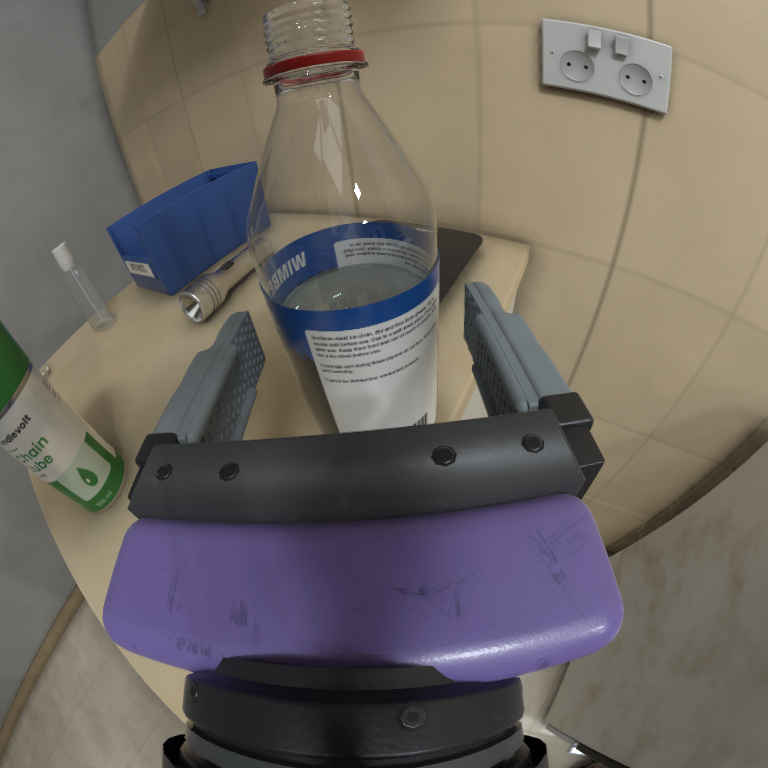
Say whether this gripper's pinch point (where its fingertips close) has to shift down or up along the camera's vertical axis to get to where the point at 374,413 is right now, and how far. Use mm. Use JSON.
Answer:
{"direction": "down", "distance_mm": 41}

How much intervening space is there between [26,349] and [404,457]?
3.821 ft

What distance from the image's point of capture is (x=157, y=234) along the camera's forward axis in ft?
1.193

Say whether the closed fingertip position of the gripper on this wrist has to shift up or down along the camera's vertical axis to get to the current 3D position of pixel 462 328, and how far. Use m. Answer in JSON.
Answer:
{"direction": "up", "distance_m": 0.024}

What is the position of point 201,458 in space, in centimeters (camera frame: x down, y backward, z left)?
(1.6, -6.7, 4.0)

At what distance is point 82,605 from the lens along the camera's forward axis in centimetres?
82.6

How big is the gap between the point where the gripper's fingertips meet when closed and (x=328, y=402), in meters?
0.039

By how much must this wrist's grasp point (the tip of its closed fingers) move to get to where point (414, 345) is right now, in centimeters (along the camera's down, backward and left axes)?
(1.2, 1.3, -2.4)

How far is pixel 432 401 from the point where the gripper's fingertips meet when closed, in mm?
62

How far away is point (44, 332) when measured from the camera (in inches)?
25.31

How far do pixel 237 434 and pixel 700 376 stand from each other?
61.7cm

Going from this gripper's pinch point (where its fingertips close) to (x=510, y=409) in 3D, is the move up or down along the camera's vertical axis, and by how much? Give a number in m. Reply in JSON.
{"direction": "down", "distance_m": 0.035}

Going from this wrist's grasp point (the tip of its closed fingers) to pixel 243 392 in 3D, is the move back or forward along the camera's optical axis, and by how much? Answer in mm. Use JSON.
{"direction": "back", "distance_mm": 19}

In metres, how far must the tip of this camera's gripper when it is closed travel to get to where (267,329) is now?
0.222

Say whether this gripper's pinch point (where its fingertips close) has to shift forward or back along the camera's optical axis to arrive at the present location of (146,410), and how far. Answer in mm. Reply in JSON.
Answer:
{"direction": "forward", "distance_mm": 133}

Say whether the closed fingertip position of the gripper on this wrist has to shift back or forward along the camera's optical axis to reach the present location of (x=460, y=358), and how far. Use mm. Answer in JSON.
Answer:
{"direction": "forward", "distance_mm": 136}

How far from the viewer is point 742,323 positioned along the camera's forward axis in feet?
0.946

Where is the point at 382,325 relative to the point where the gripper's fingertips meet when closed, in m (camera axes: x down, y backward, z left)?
(0.007, 0.029, -0.011)

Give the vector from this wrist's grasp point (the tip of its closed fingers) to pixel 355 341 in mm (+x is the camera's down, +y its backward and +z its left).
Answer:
(12, 27, -1)

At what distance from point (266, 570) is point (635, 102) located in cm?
46.5
